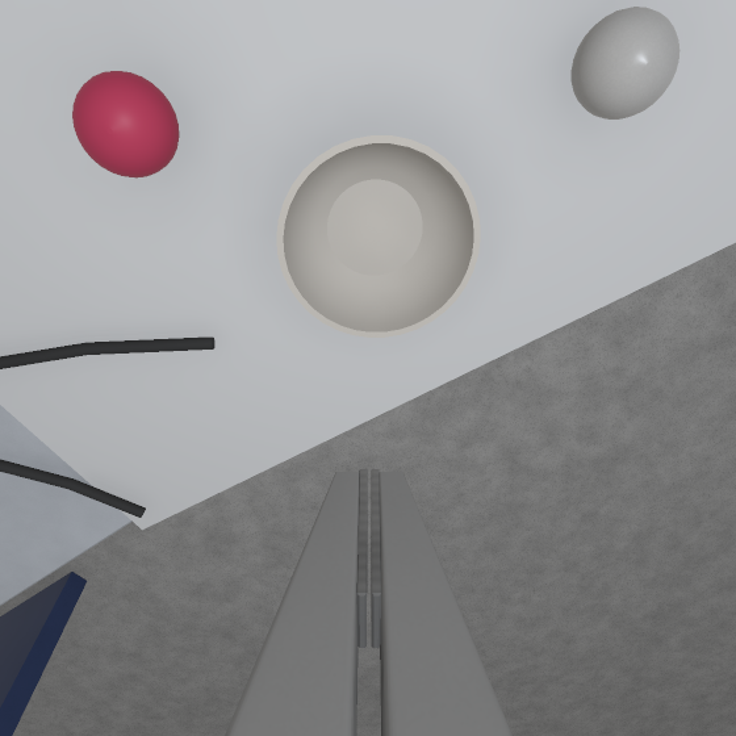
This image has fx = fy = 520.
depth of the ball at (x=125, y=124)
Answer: about 196 mm
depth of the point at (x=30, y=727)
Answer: about 1606 mm
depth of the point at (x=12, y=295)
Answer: about 266 mm
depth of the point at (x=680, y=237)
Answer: about 271 mm
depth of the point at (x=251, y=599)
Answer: about 1366 mm
